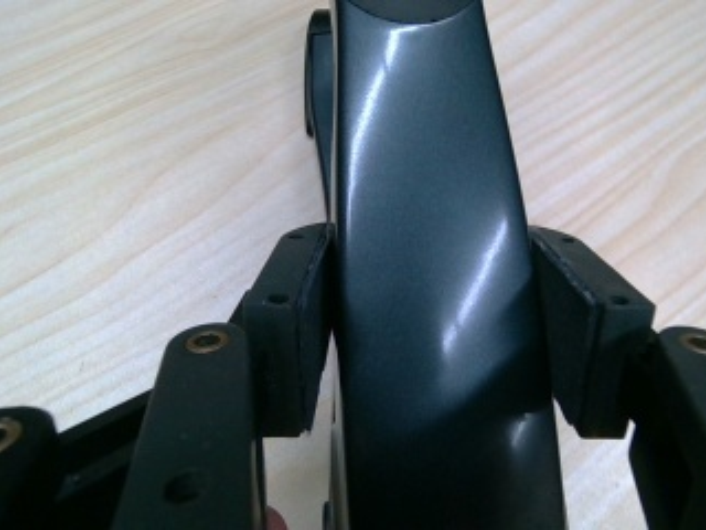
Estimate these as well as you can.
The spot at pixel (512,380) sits 9 cm from the camera.
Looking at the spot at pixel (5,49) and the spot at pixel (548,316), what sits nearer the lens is the spot at pixel (548,316).
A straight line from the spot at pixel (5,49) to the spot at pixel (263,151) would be 12 cm long.
